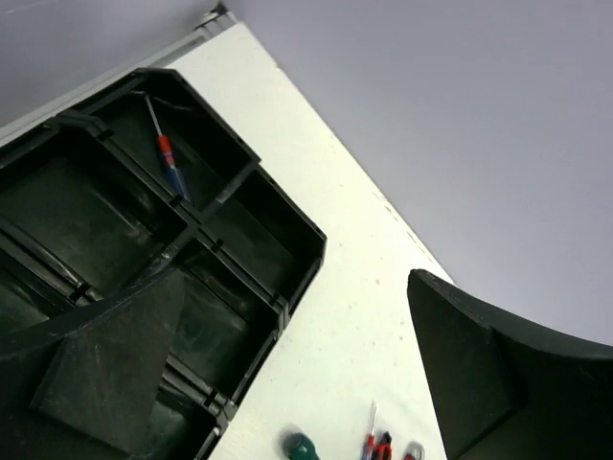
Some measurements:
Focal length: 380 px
[request] To back off from the black organizer tray at x=94, y=220, should the gripper slide right or left?
[reply] right
[request] Can you tell me whether the screwdriver at x=173, y=172 is more than 0.14 m from the gripper's fingertips in a straight line?
[reply] yes
